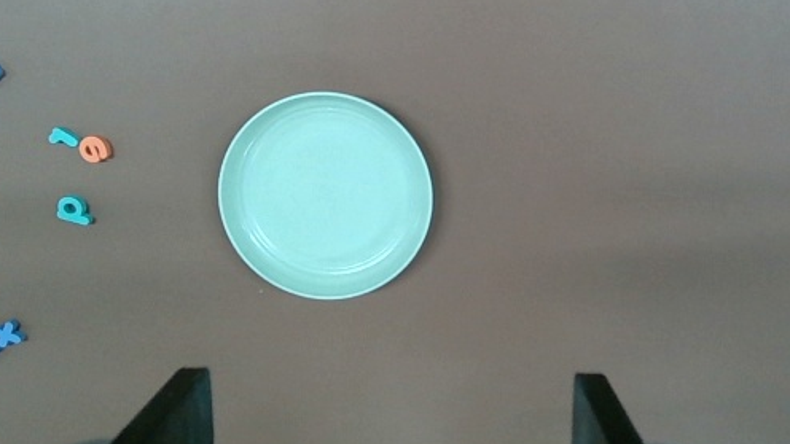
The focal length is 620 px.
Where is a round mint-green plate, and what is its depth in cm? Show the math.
Pixel: (327, 194)
Opposite edges: (219, 195), (432, 195)
Size in pixels = 432 - 219 = 213 px
Actual size ≈ 19.8 cm
Distance = focal length · actual size / size in pixels = 620 · 19.8 / 213 = 57.6 cm
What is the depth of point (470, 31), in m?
0.564
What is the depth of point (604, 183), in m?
0.589
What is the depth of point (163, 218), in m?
0.604
